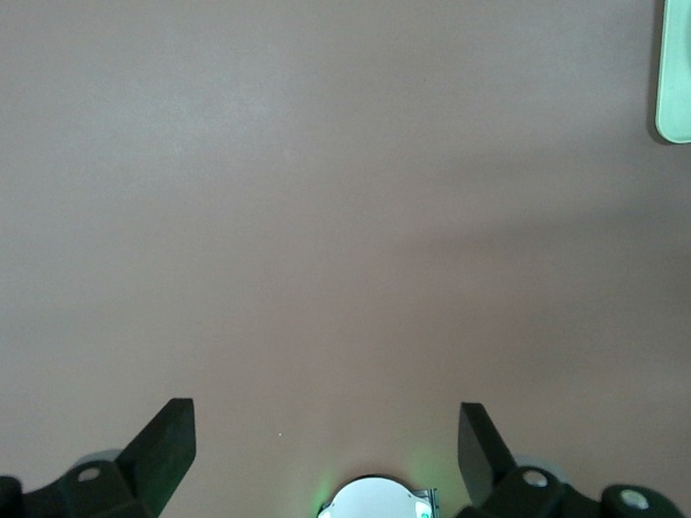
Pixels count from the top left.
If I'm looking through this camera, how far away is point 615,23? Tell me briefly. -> It's 538 mm away.
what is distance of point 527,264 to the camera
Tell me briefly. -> Its depth is about 623 mm.
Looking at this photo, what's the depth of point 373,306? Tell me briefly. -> That's 647 mm.
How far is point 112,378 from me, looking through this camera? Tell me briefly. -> About 692 mm from the camera.
